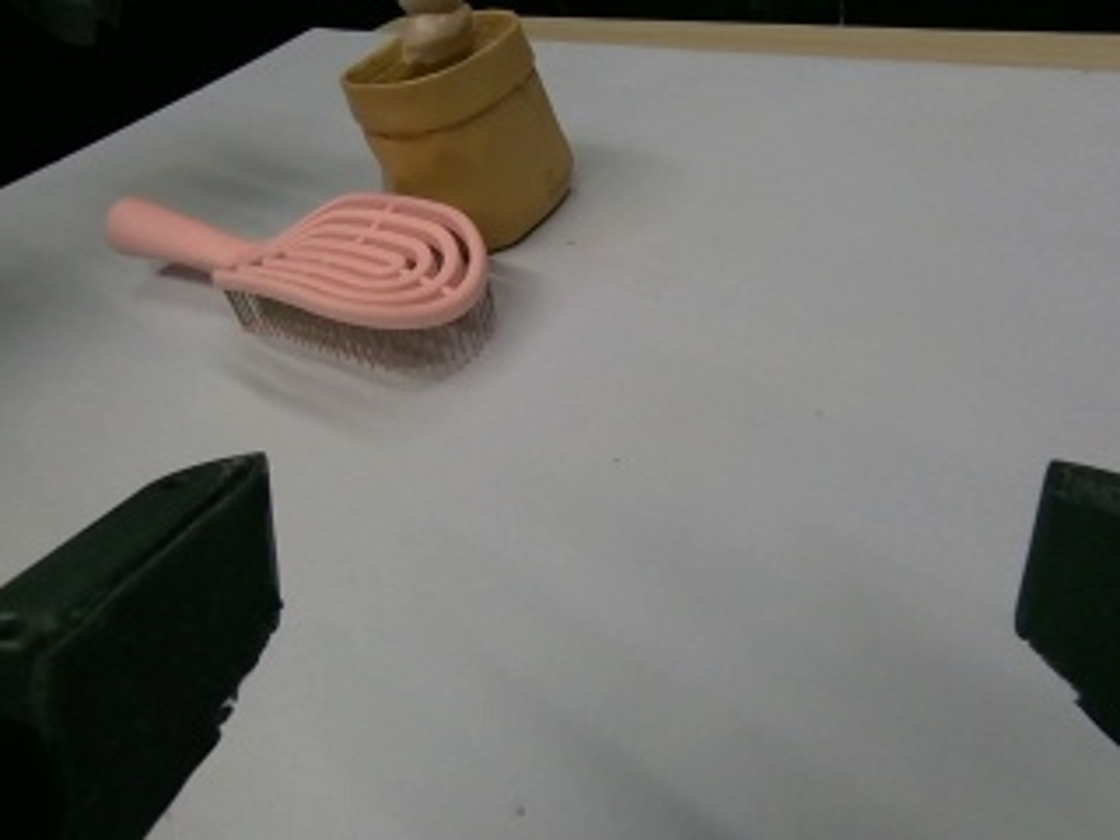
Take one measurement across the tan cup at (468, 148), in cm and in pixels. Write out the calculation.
Real size ~ 7.3 cm
Opposite edges: (438, 71), (506, 243)
Apparent size = sqrt((506 - 438)**2 + (243 - 71)**2) = 185 px
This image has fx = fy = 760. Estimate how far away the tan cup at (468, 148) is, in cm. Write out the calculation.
Depth = focal length * real size / apparent size = 760 * 7.3 / 185 = 30.0 cm
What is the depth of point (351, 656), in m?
0.198
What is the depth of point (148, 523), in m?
0.069
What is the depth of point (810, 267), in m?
0.275
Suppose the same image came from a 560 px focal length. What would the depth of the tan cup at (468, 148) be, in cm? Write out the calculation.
Depth = focal length * real size / apparent size = 560 * 7.3 / 185 = 22.1 cm
